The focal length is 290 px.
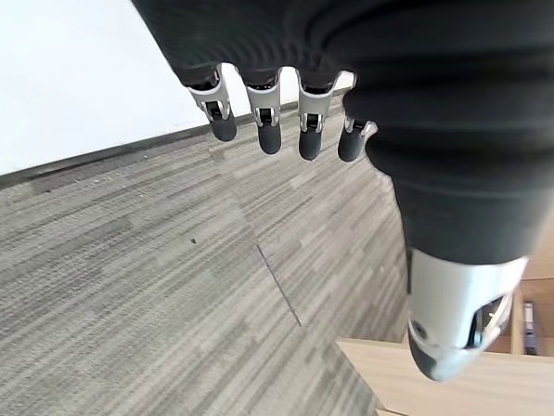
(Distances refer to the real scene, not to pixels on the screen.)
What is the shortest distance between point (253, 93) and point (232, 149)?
0.723 metres

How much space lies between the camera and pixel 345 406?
89.7 centimetres

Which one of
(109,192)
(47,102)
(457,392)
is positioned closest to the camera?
(47,102)

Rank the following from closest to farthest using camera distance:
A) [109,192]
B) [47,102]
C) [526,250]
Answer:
[526,250]
[47,102]
[109,192]

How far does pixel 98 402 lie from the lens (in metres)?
0.495

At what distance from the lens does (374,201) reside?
1374mm

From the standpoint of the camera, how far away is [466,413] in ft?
2.495

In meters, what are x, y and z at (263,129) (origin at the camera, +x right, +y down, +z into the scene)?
(-0.008, -0.047, 0.177)

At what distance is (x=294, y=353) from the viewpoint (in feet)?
2.656

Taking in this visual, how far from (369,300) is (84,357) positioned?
3.136ft

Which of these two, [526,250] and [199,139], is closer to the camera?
[526,250]

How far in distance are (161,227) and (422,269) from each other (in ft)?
2.143

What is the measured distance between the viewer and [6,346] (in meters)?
0.442

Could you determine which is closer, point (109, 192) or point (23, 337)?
point (23, 337)

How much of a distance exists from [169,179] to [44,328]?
363 millimetres

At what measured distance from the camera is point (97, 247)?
0.563 meters

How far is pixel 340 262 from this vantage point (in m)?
1.065

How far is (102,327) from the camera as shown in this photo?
53.2cm

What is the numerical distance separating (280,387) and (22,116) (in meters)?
0.781

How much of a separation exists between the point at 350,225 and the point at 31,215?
98.2 cm

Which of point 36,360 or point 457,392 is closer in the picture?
point 36,360

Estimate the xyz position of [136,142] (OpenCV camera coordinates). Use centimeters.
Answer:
(-30.2, -14.1, 65.3)

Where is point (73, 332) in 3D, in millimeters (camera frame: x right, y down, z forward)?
(-348, 214, 502)
